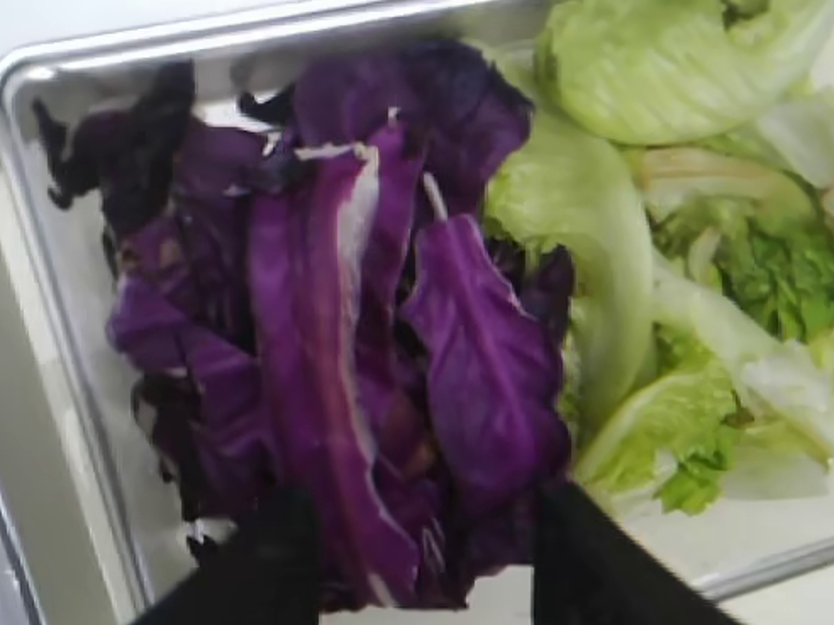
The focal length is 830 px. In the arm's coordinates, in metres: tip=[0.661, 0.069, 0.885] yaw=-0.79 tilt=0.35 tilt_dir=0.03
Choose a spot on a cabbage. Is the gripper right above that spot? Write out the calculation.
Cabbage: pixel (655, 65)
Spot straight below the gripper: (363, 458)
Gap right in the image ~ 0.066 m
Gap up in the image ~ 0.082 m
Image right, in the arm's axes = (cos(yaw), sin(yaw)) = (cos(-0.79), sin(-0.79)) = (0.704, -0.710)
Image up, in the arm's axes = (-sin(yaw), cos(yaw)) = (0.710, 0.704)
Move = gap right * image right + gap up * image up = 0.066 * (0.704, -0.710) + 0.082 * (0.710, 0.704) = (0.105, 0.011) m
Target = tip + move = (0.661, 0.069) + (0.105, 0.011) = (0.766, 0.080) m
Length of the move = sqrt(0.105**2 + 0.011**2) = 0.106 m
Lined up (within 0.02 m)? 0.106 >= 0.02, so no
